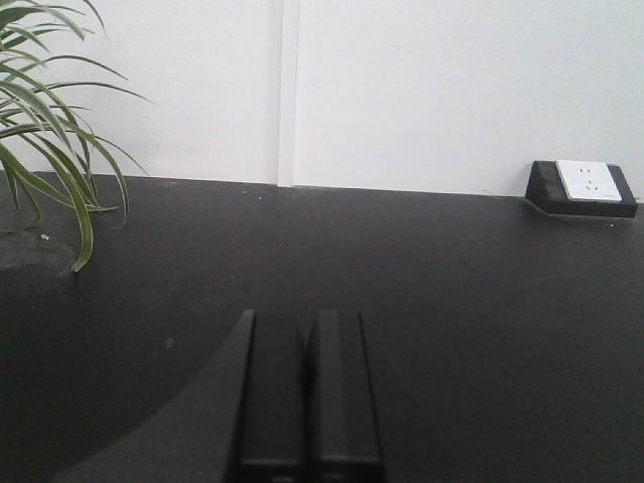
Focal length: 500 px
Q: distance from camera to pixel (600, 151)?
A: 87.5 cm
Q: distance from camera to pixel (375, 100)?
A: 82.9 cm
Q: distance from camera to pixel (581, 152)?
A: 87.3 cm
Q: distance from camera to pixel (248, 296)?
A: 50.6 cm
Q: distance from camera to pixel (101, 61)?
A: 78.8 cm
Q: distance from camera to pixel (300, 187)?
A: 86.7 cm
